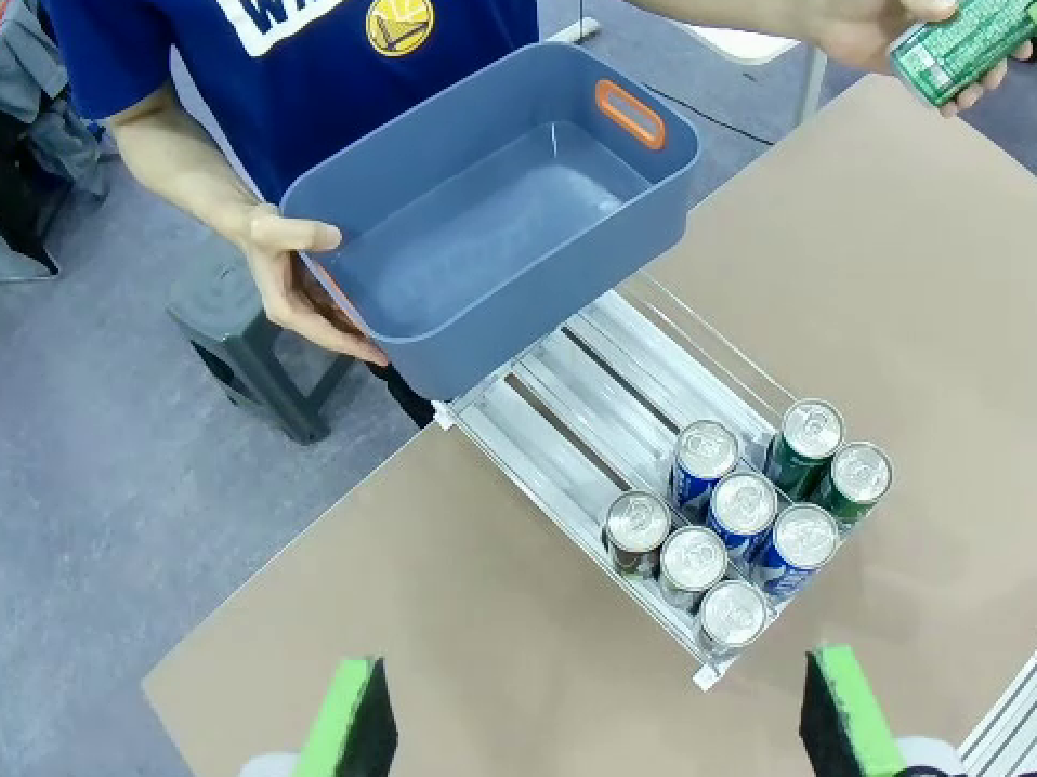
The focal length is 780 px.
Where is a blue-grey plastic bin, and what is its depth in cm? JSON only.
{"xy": [494, 221], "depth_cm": 63.5}
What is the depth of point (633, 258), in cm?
57.7
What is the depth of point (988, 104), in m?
2.089
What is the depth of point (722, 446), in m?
0.613
